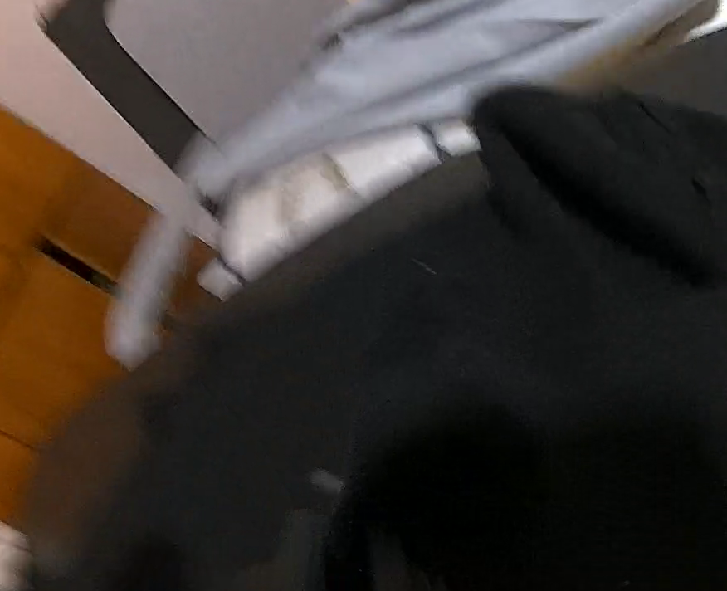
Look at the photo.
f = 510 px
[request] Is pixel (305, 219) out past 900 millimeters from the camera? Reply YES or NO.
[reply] NO
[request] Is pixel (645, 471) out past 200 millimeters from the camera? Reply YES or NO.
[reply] NO
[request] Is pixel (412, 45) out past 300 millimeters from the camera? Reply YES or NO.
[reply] YES
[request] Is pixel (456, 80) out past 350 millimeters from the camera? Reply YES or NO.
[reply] YES
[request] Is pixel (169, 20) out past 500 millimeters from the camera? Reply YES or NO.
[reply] YES
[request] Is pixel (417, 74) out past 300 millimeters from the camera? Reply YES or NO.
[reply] YES
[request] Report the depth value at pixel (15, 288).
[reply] approximately 972 millimeters
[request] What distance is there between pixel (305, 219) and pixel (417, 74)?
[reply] approximately 209 millimeters
